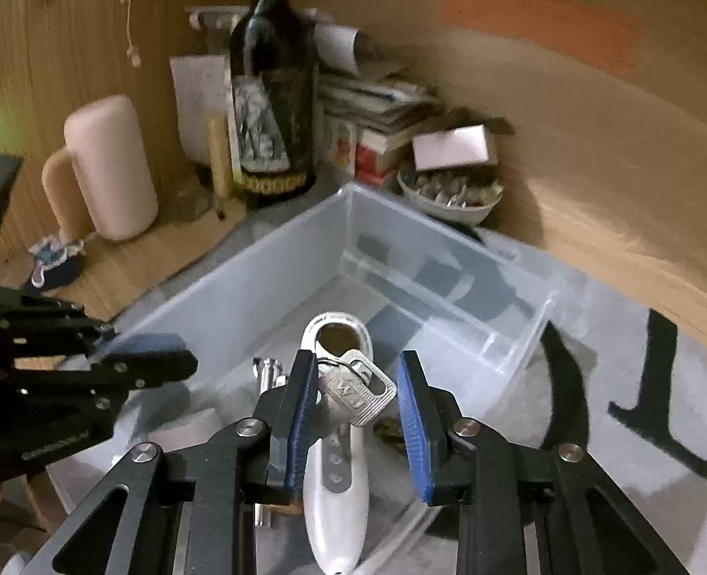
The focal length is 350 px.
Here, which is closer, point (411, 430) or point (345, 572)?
point (411, 430)

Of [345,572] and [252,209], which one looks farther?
[252,209]

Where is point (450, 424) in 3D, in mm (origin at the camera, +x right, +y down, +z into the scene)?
(24, 34, 80)

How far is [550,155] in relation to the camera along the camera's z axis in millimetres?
301

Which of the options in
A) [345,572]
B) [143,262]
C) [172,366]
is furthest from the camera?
[143,262]

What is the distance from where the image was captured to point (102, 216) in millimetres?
293

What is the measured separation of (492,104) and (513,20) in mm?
97

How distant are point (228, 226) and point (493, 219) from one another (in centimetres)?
30.0

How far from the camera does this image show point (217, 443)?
0.070 m

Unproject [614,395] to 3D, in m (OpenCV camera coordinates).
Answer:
(0.204, 0.086, 0.208)

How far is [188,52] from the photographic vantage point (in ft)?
1.043

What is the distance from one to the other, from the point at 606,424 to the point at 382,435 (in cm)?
17.0

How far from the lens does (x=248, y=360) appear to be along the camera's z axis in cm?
22.7

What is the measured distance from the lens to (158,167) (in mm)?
373

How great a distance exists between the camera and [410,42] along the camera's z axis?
31.4 cm

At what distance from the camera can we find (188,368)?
0.171 m

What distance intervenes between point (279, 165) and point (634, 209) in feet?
1.169

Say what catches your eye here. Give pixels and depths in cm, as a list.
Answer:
- bin (273, 276): 22.2 cm
